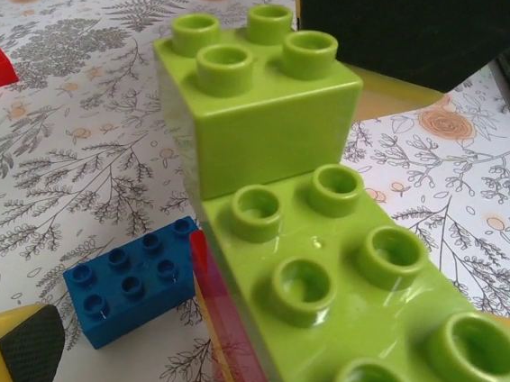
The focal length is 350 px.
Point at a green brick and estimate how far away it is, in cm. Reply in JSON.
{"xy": [259, 98], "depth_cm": 5.7}
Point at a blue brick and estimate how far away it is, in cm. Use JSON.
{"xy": [141, 280], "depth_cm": 14.6}
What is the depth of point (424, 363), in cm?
4.8
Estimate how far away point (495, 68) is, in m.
0.32
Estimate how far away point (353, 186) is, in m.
0.07
